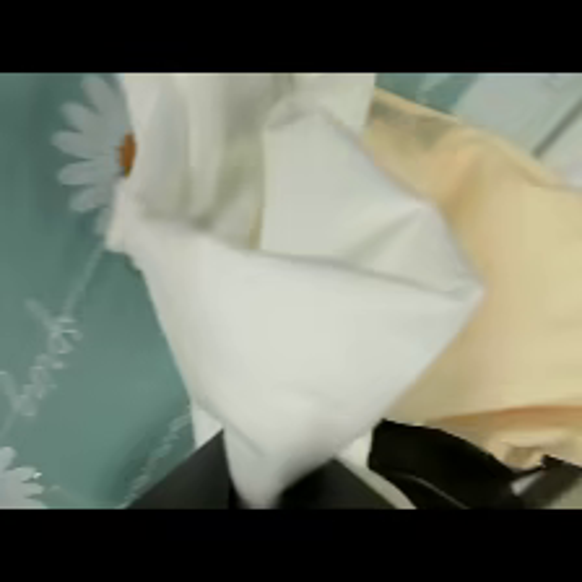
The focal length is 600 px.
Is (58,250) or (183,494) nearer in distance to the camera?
(183,494)

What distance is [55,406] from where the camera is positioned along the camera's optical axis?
1.556 ft

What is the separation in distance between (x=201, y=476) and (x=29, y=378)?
1.172 ft

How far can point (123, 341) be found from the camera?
44.4 centimetres

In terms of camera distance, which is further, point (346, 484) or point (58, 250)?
point (58, 250)

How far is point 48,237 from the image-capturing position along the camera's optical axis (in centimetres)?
42.1

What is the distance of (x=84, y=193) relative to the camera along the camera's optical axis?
40.5 centimetres

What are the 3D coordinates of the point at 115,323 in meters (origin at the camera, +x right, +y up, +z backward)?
(-0.101, 0.000, -0.439)

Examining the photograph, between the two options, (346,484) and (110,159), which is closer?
(346,484)

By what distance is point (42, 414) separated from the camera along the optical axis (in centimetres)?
47.5

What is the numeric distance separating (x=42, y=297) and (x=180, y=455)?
0.164m

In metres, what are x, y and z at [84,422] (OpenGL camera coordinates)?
(-0.134, -0.079, -0.477)

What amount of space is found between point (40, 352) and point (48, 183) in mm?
130

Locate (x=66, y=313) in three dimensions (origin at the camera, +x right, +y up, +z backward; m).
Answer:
(-0.138, 0.008, -0.441)

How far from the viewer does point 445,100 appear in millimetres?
350

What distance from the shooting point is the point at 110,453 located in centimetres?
48.7

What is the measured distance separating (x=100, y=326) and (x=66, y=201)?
0.093 m

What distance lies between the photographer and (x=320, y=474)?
0.147 metres

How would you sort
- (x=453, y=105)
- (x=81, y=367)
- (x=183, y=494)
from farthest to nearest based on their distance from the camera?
(x=81, y=367)
(x=453, y=105)
(x=183, y=494)

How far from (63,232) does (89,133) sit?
0.071 meters

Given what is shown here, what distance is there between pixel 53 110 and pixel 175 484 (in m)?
0.322

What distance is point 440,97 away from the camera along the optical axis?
0.349 m

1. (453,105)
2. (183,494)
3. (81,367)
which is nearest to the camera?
(183,494)
